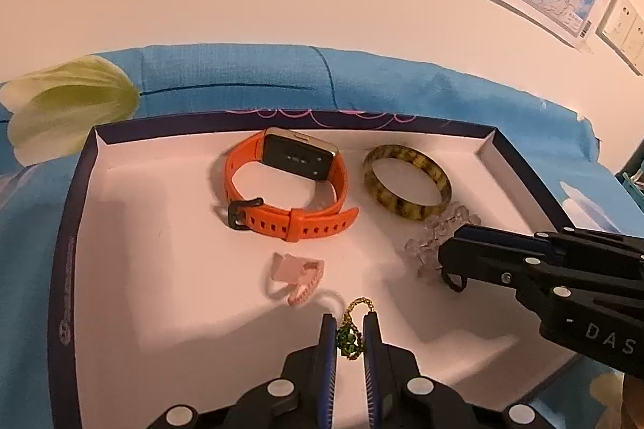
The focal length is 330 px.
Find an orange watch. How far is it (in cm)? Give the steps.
Location: (297, 153)
Edge pixels: (224, 189), (348, 178)
Size in pixels = sqrt((348 - 224)^2 + (189 - 178)^2) = 124 px
Physical size: about 6.4 cm
Depth = focal length * physical size / size in pixels = 330 * 6.4 / 124 = 17.0 cm
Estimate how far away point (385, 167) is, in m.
0.217
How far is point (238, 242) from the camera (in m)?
0.152
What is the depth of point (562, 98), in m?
0.385
